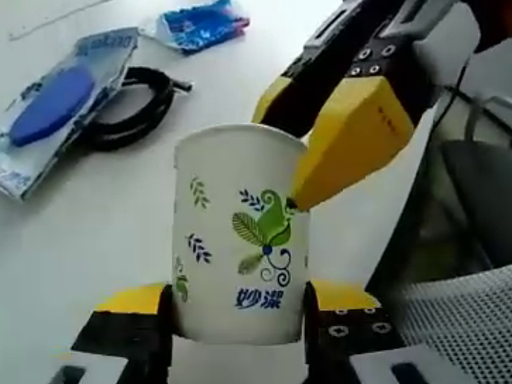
Input: If a gradient fades the image to black at its bottom edge, which of the white paper cup or the blue packet at (200, 28) would be dimmed more?
Output: The white paper cup
Input: Measuring distance in pixels from the image's bottom edge, which of the blue packet at (200, 28) or the white paper cup is farther?
Output: The blue packet
Input: With only the camera's flash as light, would the blue packet at (200, 28) receive less flash light than the white paper cup?
Output: Yes
